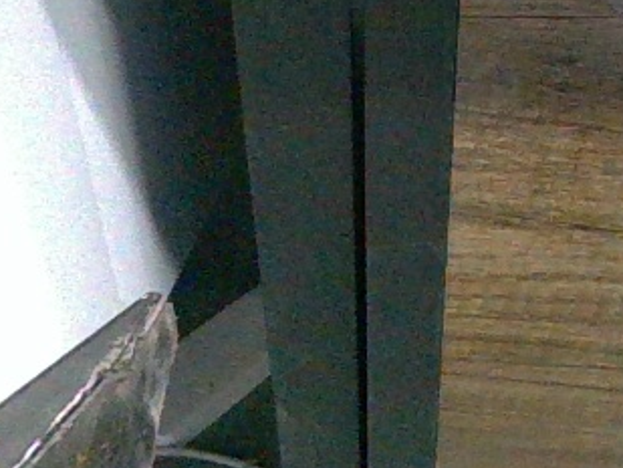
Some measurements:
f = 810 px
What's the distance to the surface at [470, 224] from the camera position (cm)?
approximately 28.3 centimetres
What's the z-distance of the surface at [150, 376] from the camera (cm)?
approximately 9.9 centimetres
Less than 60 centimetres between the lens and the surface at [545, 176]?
yes
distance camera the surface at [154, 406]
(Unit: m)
approximately 0.102 metres
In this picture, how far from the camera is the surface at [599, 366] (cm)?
approximately 31.6 centimetres
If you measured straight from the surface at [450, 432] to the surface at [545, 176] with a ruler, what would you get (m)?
approximately 0.142 metres
